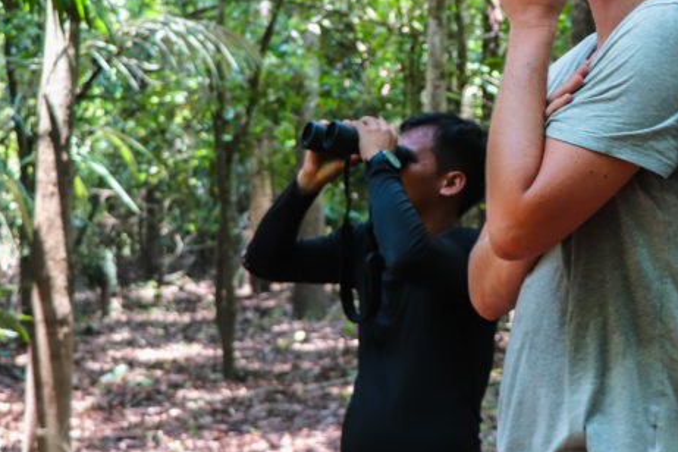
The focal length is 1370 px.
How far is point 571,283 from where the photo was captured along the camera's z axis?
6.44 feet

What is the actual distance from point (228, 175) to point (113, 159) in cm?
544

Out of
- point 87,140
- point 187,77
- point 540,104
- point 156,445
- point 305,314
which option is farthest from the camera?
point 305,314

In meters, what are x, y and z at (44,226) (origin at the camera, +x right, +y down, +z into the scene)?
(-1.50, 0.00, 7.11)

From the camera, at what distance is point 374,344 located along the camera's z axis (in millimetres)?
3187

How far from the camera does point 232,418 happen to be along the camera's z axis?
1018cm

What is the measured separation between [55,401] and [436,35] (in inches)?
112

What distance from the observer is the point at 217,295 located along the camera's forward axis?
11.6m

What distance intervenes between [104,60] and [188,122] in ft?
24.9

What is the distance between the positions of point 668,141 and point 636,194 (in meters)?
0.10

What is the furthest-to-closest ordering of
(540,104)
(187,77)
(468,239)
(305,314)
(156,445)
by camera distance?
(305,314), (187,77), (156,445), (468,239), (540,104)

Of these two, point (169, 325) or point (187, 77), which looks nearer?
point (187, 77)

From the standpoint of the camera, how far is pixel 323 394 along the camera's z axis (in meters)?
11.1

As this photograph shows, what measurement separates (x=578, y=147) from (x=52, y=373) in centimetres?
556

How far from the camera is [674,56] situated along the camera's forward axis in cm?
189

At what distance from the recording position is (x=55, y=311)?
707cm

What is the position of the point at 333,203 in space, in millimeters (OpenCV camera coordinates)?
(-58, -272, 16296)

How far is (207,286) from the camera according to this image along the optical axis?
1953cm

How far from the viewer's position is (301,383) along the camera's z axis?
11.5 meters

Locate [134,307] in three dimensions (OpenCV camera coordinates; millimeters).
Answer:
(-2592, 1027, 17680)

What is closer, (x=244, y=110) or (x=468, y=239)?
(x=468, y=239)

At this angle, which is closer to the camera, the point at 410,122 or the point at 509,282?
the point at 509,282

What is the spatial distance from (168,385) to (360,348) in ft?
28.0
